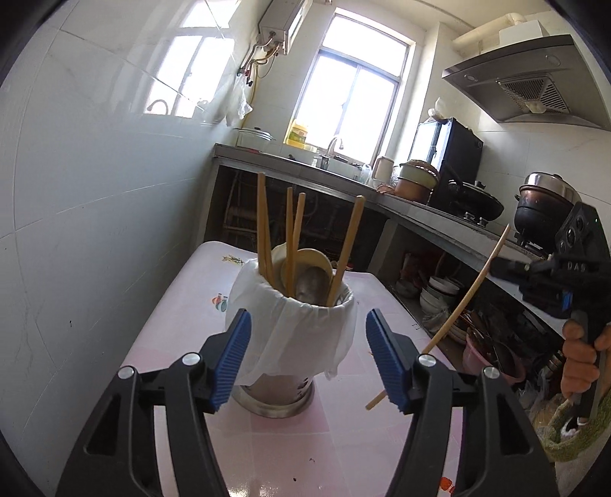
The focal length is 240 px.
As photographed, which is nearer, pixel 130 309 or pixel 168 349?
pixel 168 349

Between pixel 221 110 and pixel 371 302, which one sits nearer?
pixel 371 302

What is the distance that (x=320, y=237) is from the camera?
1.604 m

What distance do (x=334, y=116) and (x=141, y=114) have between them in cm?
165.4

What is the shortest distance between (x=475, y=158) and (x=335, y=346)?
1526 millimetres

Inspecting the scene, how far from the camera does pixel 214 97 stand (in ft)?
2.581

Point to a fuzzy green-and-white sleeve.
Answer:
(573, 424)

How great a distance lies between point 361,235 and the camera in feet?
5.605

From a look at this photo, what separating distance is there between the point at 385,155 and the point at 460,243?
1.350 m

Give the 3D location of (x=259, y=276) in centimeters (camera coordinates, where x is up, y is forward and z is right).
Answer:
(-1.7, 20.2, -4.0)

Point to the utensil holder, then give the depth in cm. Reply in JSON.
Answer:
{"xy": [296, 333], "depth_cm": 18.1}

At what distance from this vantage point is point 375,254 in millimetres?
1251

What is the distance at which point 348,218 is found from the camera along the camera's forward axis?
1582 millimetres

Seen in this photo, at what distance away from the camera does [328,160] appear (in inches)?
62.53

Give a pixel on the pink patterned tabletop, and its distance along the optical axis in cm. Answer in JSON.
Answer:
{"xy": [191, 291], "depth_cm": 41.1}

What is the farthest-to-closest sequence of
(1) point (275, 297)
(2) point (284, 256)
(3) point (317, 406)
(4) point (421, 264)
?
(4) point (421, 264) > (3) point (317, 406) > (2) point (284, 256) > (1) point (275, 297)

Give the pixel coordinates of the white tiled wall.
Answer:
(96, 191)

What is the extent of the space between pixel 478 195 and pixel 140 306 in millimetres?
1364

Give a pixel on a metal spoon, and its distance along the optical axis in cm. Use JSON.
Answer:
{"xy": [311, 283], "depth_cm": 25.6}

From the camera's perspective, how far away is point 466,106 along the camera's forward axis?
122.8 centimetres

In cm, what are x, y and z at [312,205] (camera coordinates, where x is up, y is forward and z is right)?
(34.6, 152.6, 4.7)

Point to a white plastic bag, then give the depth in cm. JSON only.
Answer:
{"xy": [267, 302], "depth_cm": 18.5}

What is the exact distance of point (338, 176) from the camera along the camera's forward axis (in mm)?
1202
